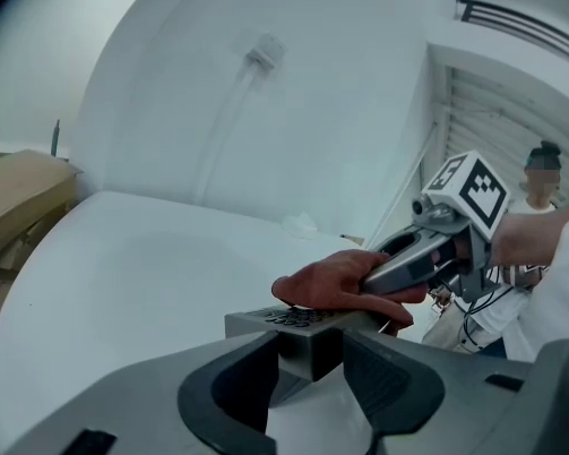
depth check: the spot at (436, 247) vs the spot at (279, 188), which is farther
Farther: the spot at (279, 188)
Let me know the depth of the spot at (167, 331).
Looks like 0.15 m.
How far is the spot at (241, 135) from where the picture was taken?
Estimated at 0.50 m.
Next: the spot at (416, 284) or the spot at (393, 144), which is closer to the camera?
The spot at (416, 284) sits closer.
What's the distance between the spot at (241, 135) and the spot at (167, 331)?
Somewhere around 0.53 m.
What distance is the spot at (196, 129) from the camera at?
I'd estimate 0.42 m.
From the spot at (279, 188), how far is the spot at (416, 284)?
Best guess: 0.61 m.
